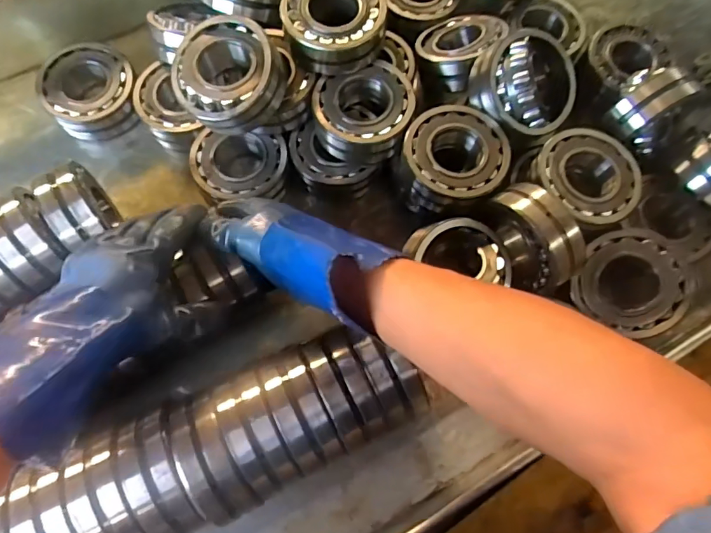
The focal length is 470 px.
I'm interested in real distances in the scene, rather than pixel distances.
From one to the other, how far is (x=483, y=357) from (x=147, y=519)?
1.013 feet

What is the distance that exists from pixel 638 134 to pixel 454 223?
0.268 m

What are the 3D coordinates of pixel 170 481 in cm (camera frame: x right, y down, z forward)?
(-15.0, 17.5, 38.4)

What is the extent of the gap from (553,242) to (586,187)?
0.126 metres

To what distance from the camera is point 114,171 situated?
60.9 centimetres

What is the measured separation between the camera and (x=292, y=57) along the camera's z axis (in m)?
0.553

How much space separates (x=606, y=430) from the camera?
23.4 centimetres

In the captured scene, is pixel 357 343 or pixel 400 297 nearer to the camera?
pixel 400 297

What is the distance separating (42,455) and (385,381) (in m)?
0.255

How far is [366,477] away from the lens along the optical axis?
480mm

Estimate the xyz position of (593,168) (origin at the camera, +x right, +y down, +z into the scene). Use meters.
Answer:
(0.270, -0.112, 0.537)

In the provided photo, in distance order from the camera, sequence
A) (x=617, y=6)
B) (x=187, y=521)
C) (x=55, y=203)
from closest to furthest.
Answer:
(x=187, y=521)
(x=55, y=203)
(x=617, y=6)

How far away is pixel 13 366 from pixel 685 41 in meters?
0.959

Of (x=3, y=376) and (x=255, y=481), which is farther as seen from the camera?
(x=255, y=481)

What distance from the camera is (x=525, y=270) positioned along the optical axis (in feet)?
1.704

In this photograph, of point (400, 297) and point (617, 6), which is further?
point (617, 6)

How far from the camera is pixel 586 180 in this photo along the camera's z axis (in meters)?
0.546

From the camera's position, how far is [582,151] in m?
0.517

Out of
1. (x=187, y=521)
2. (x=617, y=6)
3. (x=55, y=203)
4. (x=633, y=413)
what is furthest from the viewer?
(x=617, y=6)

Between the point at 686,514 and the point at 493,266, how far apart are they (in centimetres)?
33.0

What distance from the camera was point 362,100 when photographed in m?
0.576

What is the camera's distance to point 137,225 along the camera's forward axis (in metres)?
0.434

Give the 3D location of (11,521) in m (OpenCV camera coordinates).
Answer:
(-0.269, 0.199, 0.369)
